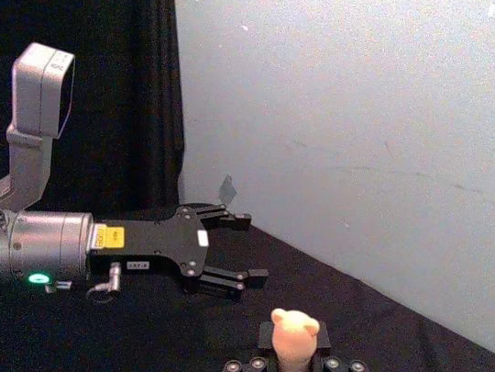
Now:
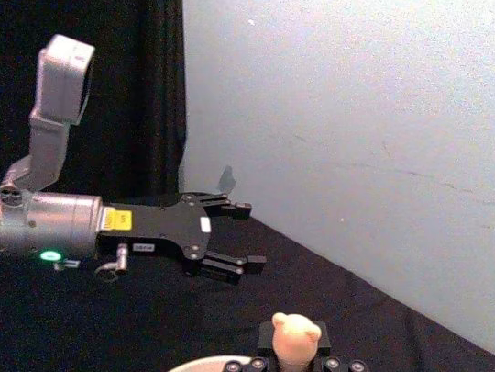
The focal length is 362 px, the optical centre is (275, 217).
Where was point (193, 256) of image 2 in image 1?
[191, 273]
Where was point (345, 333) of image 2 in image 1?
[354, 346]
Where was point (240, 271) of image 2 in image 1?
[241, 286]
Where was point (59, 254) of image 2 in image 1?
[48, 277]
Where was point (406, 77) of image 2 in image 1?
[406, 76]
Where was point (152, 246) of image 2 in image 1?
[147, 264]
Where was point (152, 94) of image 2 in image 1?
[148, 104]
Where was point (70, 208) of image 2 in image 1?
[57, 228]
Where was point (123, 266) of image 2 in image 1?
[115, 287]
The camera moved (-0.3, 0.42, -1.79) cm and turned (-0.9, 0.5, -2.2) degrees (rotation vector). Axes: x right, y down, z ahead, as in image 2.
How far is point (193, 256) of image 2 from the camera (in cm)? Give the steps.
Match in image 1: (191, 273)
Lens distortion: small
Corrected for the turn = (191, 273) rotated by (0.9, -0.5, 2.2) degrees = (186, 264)
Disparity in y = 264 - 256 = 8 px, too small to triangulate
Depth ~ 31.2 cm
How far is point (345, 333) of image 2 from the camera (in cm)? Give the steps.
Match in image 1: (354, 346)
Lens distortion: small
Corrected for the turn = (354, 346) rotated by (0.9, -0.5, 2.2) degrees = (345, 342)
Disparity in y = 342 - 333 = 9 px, too small to triangulate
Depth ~ 42.7 cm
